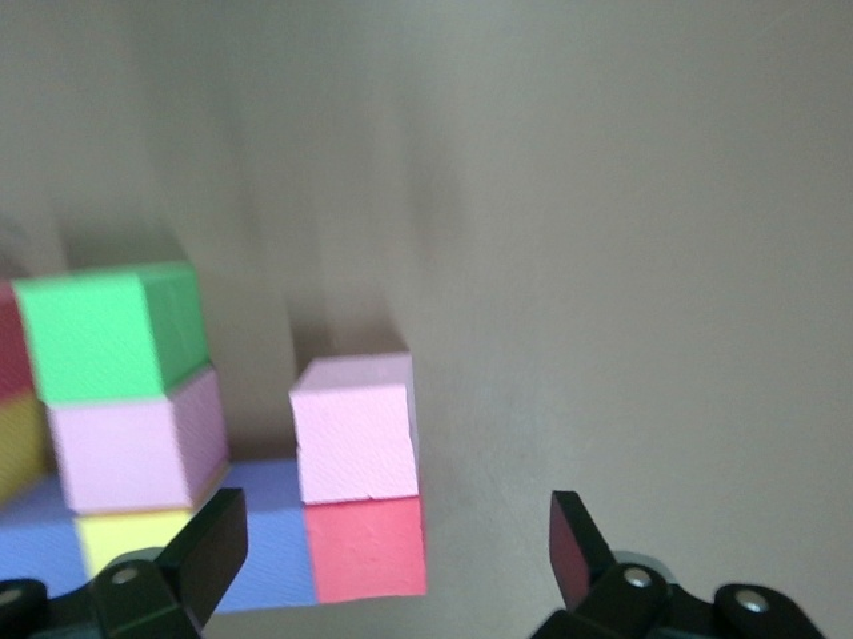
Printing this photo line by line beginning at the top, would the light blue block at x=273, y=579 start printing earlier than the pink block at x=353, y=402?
no
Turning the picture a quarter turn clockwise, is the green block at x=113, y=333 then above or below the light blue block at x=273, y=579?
above
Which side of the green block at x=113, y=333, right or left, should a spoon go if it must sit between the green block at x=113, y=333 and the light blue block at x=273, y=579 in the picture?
right
